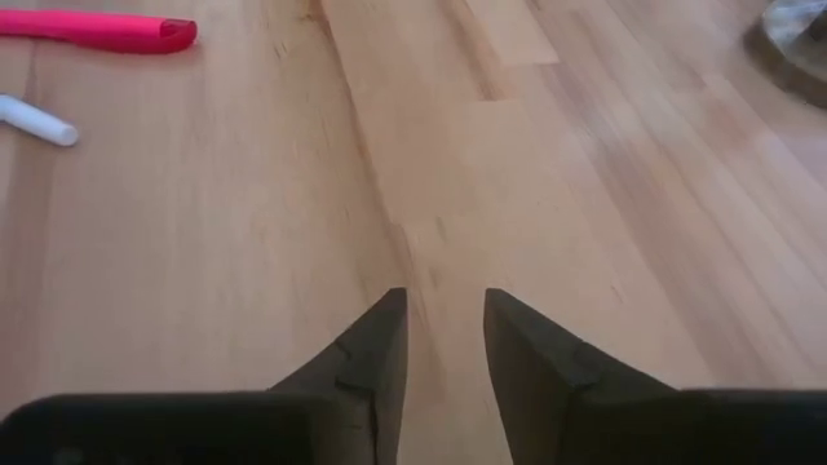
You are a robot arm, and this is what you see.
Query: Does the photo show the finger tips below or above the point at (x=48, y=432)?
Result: In the photo, the finger tips are above the point at (x=48, y=432).
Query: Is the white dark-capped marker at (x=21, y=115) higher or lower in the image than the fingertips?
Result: In the image, the white dark-capped marker at (x=21, y=115) appears higher than the fingertips.
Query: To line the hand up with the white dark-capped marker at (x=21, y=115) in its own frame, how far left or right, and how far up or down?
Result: It's 16.2 cm left and 4.2 cm up in the gripper's frame.
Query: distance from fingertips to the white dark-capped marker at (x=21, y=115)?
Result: The gap is 18.2 cm.
